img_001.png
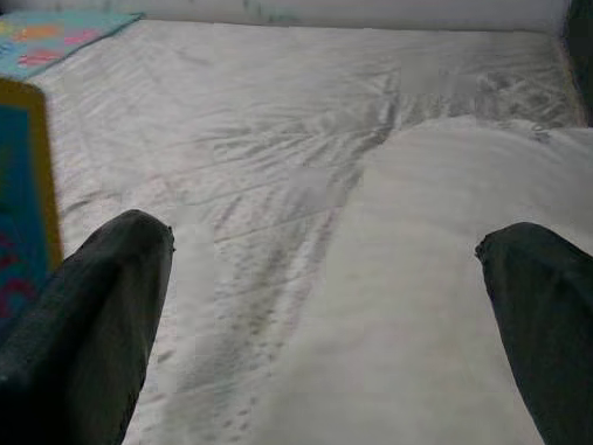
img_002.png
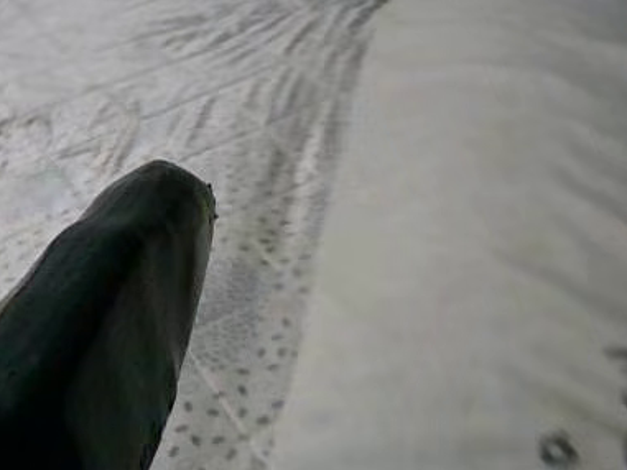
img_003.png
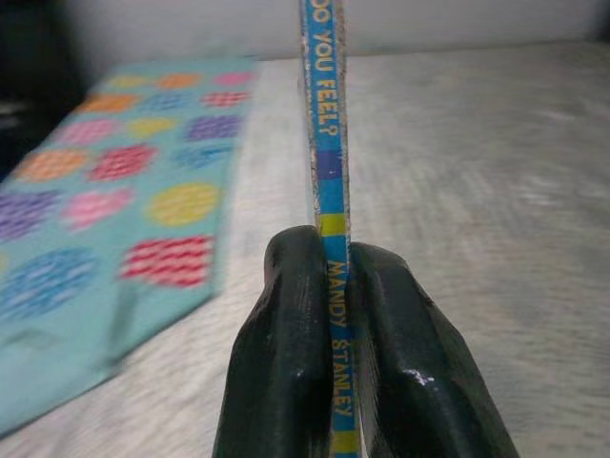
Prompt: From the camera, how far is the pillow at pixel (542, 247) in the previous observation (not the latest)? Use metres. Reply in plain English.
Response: From where the picture was taken, the pillow at pixel (542, 247) in the previous observation (not the latest) is about 0.330 meters away.

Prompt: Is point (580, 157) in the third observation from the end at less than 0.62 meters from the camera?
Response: Yes.

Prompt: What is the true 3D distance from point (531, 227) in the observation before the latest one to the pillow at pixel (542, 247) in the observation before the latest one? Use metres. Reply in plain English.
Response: Point (531, 227) in the observation before the latest one and the pillow at pixel (542, 247) in the observation before the latest one sit about 0.014 meters from each other.

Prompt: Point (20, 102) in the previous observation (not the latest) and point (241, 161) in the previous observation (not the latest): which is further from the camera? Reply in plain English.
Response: Comparing how far point (20, 102) in the previous observation (not the latest) and point (241, 161) in the previous observation (not the latest) are from the camera, the farther is point (20, 102) in the previous observation (not the latest).

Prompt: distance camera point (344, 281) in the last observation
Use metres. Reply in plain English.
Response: The camera depth at point (344, 281) in the last observation is 0.089 meters.

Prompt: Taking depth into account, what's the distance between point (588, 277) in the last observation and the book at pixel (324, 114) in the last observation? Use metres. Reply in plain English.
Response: Measured point to point, point (588, 277) in the last observation and the book at pixel (324, 114) in the last observation are 0.584 meters apart.

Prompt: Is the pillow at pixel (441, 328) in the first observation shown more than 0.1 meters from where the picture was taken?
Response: Yes.

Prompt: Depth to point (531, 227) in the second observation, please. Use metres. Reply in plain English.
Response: In camera coordinates, point (531, 227) in the second observation has a depth of 0.339 meters.

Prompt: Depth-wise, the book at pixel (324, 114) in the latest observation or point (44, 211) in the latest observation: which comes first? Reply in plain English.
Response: In the depth comparison of the book at pixel (324, 114) in the latest observation and point (44, 211) in the latest observation, the closer one is the book at pixel (324, 114) in the latest observation.

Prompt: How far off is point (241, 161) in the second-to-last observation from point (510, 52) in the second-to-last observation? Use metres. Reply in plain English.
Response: Between point (510, 52) in the second-to-last observation and point (241, 161) in the second-to-last observation, the distance is 0.305 meters.

